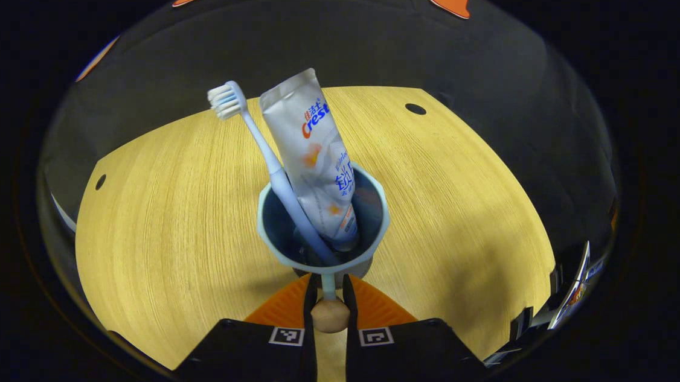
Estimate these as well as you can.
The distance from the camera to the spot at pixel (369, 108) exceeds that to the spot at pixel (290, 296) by 306 mm.
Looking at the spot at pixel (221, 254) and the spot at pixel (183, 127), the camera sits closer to the spot at pixel (221, 254).
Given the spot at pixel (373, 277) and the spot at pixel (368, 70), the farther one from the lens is the spot at pixel (368, 70).
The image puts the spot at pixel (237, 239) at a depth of 216 mm.
